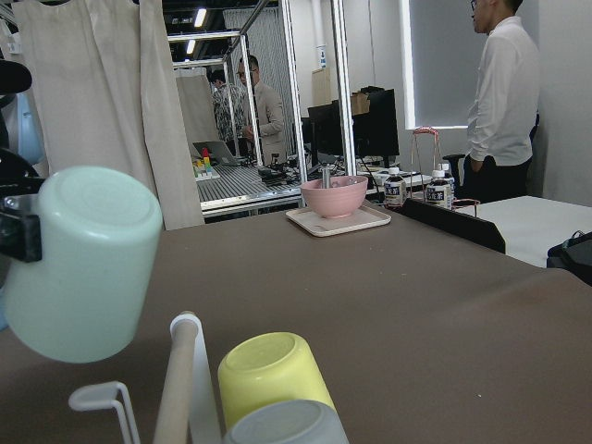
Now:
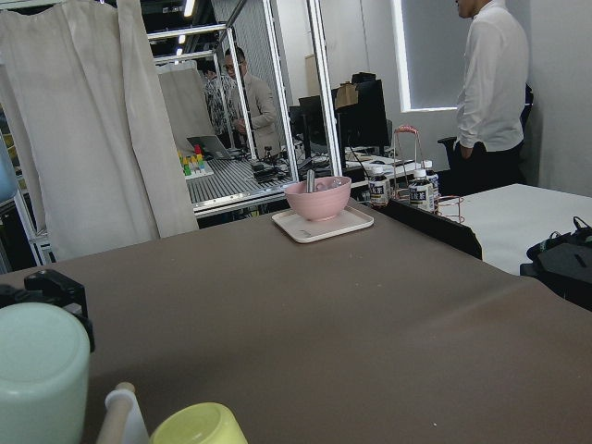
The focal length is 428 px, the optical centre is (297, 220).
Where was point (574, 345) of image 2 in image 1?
out of view
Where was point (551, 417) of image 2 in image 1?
out of view
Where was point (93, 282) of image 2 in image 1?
hidden
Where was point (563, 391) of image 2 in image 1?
out of view
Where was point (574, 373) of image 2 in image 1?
out of view
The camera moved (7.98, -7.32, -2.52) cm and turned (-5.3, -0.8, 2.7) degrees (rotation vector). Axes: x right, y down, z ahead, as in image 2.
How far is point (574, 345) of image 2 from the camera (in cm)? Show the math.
In image 1: out of view, so can't triangulate
Depth by eye ~ 50.8 cm
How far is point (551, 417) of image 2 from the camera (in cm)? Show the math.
In image 1: out of view, so can't triangulate
Depth by eye ~ 41.9 cm
